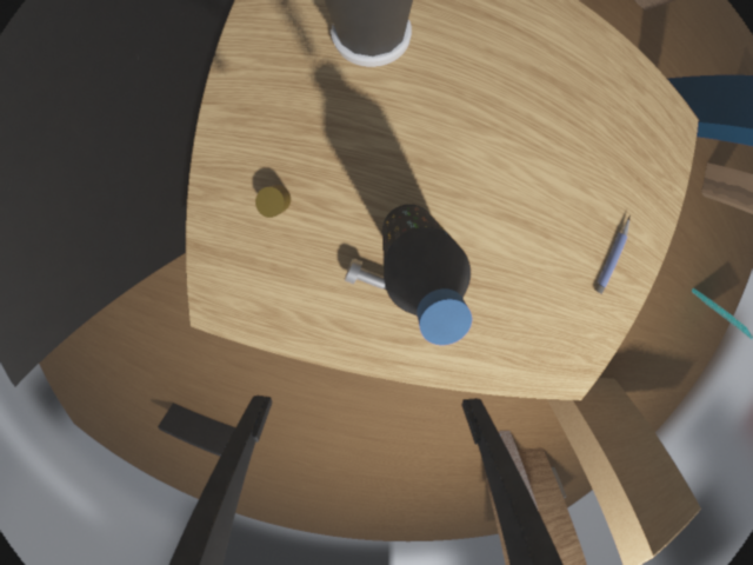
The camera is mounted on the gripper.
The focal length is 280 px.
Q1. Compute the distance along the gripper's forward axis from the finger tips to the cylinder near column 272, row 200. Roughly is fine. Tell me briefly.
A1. Around 224 mm to go.

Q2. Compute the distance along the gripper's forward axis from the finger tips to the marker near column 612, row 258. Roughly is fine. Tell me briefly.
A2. Around 227 mm to go.

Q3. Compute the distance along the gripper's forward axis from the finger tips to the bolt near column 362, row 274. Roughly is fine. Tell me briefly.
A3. Around 230 mm to go.

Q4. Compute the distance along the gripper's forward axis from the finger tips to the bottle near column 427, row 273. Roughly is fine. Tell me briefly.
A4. Around 72 mm to go.

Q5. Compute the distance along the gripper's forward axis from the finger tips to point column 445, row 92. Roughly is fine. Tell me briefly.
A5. Around 240 mm to go.

